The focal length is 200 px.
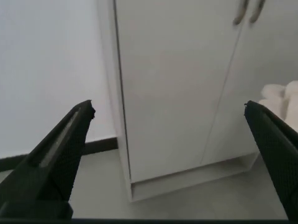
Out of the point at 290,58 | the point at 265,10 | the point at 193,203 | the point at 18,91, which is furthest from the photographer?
the point at 193,203

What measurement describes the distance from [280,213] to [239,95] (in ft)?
1.444

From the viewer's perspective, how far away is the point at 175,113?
41.4 centimetres

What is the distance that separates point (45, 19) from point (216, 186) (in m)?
0.681

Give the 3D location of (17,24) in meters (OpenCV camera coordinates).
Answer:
(-0.283, -0.188, 0.444)

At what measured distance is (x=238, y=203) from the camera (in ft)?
2.091

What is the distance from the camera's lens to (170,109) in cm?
40.2

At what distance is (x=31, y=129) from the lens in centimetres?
60.5

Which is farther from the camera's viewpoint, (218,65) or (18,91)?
(18,91)

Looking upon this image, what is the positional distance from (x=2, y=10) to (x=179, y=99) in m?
0.404

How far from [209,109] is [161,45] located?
0.198 meters

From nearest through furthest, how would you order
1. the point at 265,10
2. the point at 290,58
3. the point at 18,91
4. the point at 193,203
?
the point at 265,10 → the point at 290,58 → the point at 18,91 → the point at 193,203

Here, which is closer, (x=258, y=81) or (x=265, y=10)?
(x=265, y=10)

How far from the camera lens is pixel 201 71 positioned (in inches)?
14.50

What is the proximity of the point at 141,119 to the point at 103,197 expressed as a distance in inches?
14.91

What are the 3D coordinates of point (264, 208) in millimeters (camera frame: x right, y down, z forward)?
(365, 305, 629)

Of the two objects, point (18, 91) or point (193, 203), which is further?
point (193, 203)

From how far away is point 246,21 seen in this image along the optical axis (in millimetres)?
337

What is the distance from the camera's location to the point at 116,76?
31.8 centimetres

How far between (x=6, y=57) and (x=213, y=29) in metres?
0.456

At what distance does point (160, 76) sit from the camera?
0.347m

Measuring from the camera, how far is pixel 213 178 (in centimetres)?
69.2

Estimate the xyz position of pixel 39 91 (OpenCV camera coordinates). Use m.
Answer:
(-0.292, -0.053, 0.544)
